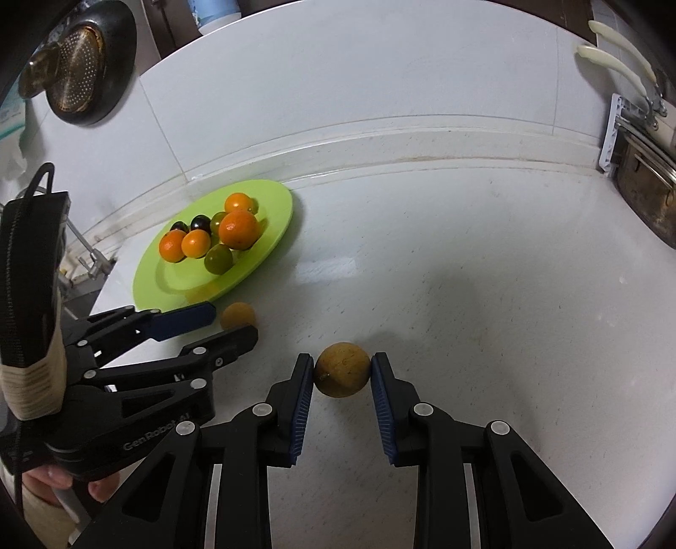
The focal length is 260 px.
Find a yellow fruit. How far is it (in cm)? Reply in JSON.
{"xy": [343, 365], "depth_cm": 10.6}
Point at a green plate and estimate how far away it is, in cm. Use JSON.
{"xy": [163, 284], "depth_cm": 24.2}
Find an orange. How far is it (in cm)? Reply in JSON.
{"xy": [240, 229], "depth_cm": 22.1}
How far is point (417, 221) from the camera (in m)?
0.232
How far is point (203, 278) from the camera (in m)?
0.234
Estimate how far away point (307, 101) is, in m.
0.255
